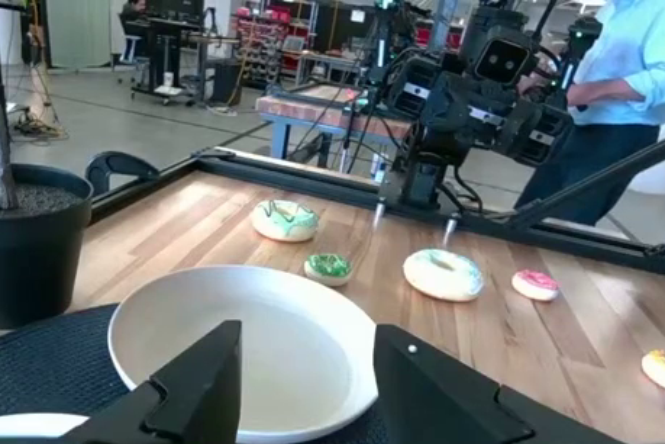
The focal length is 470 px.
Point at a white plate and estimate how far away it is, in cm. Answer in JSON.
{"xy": [309, 392], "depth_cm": 32.7}
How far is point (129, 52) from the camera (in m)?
4.822
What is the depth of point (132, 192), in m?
0.627
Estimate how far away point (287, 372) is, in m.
0.346
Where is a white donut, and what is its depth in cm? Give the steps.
Location: (283, 218)
Opposite edges: (252, 221), (318, 221)
Span in the image = 318 - 252 = 66 px
True span ≈ 8.2 cm
Depth = focal length × true span / span in the image = 470 × 8.2 / 66 = 58.4 cm
